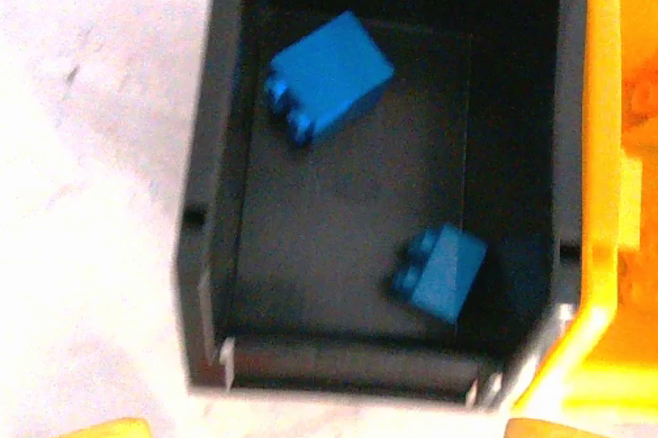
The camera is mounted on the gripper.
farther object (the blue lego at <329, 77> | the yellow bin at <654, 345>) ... the yellow bin
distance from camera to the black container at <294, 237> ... 22.4 centimetres
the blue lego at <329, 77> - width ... 4.9 centimetres
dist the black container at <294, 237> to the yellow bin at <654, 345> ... 17.2 centimetres
